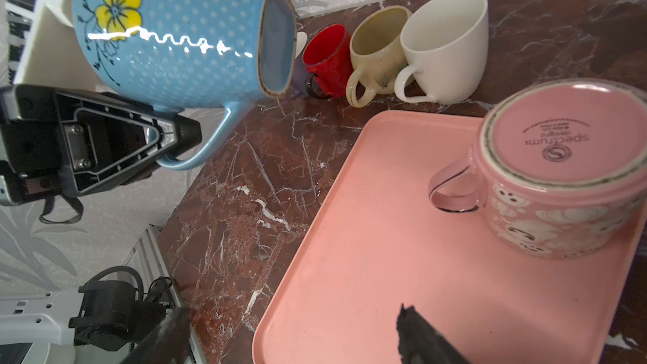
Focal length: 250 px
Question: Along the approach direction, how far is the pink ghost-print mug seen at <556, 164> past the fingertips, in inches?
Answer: 2.9 in

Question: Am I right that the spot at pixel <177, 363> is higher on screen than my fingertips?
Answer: no

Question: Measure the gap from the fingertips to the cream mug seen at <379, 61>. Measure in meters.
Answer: 0.333 m

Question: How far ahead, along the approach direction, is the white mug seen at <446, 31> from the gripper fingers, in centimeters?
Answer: 27.8 cm

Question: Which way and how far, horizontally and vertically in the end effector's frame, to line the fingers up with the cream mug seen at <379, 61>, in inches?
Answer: 4.9 in right, 2.6 in up

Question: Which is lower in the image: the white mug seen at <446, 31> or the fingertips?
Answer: the fingertips

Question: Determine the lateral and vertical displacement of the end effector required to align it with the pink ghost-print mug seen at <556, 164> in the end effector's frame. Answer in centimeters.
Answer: 16.1 cm right, 2.7 cm up

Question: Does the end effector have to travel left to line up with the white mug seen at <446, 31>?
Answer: no

